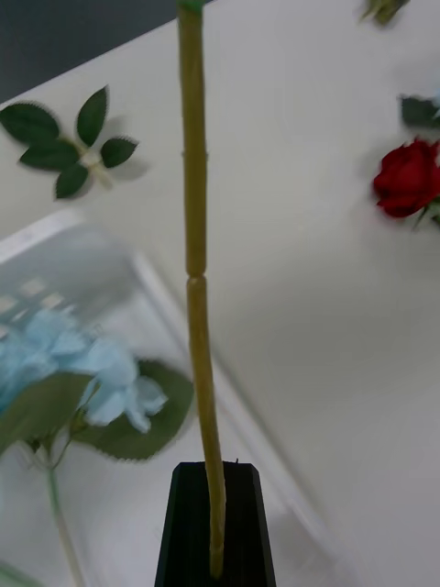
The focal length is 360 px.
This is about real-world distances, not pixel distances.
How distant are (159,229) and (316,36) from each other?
327 mm

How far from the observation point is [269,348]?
364 millimetres

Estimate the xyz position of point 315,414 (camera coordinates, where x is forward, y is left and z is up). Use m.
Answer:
(0.357, -0.097, -0.120)

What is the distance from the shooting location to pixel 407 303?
0.395 meters

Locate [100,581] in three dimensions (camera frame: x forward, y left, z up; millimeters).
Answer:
(295, 98, -239)

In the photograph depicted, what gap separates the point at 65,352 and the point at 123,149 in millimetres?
215

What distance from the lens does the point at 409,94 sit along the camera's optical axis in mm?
451

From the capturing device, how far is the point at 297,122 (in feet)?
1.380

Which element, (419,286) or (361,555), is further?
(419,286)

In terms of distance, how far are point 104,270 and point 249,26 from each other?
0.360 metres

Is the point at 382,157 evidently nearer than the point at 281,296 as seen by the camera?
No

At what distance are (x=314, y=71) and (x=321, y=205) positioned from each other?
0.178m

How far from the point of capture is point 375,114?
1.438ft

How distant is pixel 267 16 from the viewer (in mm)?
444

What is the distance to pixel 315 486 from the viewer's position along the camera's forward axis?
0.344 metres

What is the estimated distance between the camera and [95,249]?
285 mm

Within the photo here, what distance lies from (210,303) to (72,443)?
0.179m

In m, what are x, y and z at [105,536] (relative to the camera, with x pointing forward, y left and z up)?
(0.303, 0.095, -0.207)

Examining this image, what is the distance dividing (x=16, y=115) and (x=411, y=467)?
54.4 cm

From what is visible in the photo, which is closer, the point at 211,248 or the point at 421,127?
the point at 211,248

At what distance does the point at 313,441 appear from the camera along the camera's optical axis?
13.85 inches
